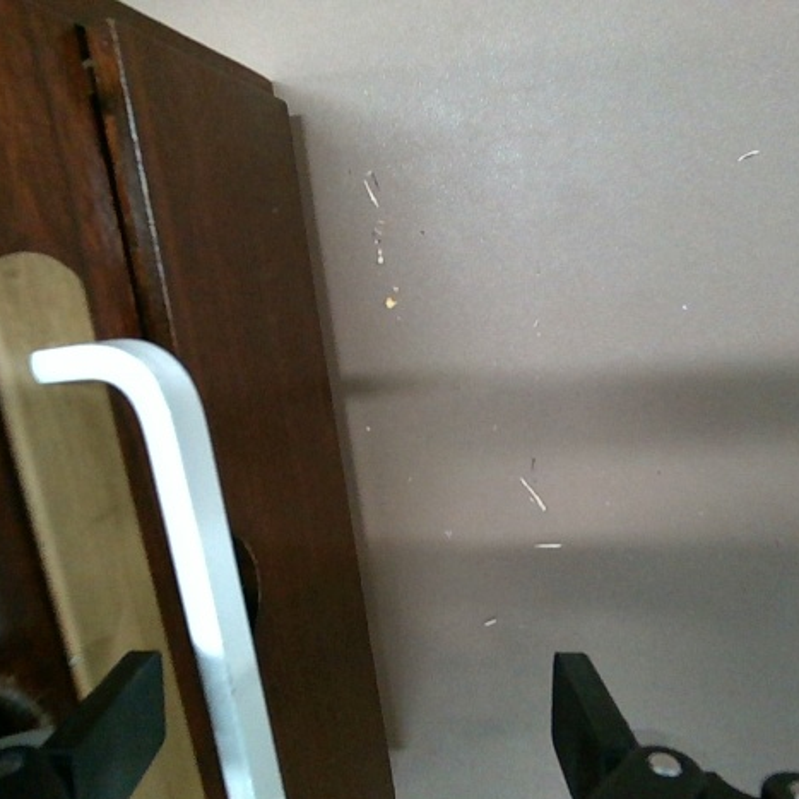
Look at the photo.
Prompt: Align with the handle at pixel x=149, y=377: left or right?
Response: Left!

